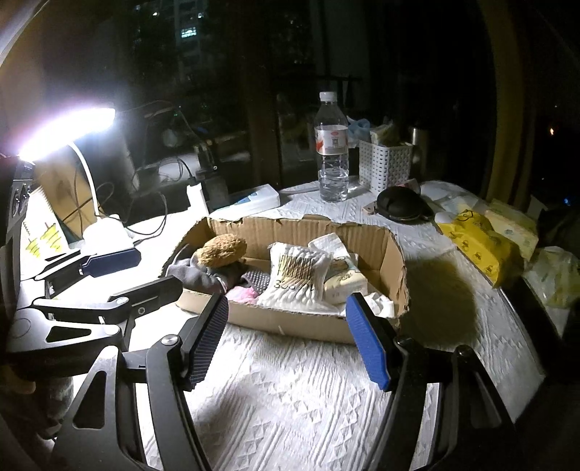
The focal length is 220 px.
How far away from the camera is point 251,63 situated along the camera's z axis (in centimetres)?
37.5

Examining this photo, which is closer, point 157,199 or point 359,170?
point 157,199

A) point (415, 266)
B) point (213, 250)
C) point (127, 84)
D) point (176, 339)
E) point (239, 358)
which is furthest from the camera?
point (127, 84)

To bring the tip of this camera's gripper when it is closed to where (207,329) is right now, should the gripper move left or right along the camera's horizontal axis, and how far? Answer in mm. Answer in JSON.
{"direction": "left", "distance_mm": 36}

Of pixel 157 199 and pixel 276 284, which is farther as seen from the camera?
pixel 157 199

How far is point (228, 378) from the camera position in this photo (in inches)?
7.27

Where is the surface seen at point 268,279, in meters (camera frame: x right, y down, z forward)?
(-0.021, 0.047, 0.241)

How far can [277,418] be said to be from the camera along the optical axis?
150 mm

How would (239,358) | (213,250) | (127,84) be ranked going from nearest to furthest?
1. (239,358)
2. (213,250)
3. (127,84)

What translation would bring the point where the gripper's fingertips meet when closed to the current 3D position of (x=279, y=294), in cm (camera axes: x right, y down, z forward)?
(-0.8, 1.8, 7.6)

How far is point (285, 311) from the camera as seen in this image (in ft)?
0.567

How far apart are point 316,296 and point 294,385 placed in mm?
91

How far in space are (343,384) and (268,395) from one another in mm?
71

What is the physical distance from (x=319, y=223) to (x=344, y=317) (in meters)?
0.133

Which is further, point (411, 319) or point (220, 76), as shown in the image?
point (220, 76)

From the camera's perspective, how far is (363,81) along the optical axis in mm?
442

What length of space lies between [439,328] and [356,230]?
159 millimetres

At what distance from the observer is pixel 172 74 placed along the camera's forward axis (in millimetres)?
349

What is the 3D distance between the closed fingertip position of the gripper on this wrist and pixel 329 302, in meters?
0.087

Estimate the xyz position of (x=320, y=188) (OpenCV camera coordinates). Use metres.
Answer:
(0.070, -0.098, 0.453)

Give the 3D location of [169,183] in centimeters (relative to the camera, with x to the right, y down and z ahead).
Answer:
(-26.4, -11.9, 44.5)

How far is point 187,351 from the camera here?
7.0 cm

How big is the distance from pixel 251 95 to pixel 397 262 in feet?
1.458

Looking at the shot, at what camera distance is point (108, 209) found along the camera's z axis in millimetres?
367

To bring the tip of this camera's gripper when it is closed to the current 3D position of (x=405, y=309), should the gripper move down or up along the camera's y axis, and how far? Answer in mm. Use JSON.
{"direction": "down", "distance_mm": 25}

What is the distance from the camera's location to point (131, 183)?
39.9 centimetres

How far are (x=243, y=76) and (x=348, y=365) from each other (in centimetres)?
54.5
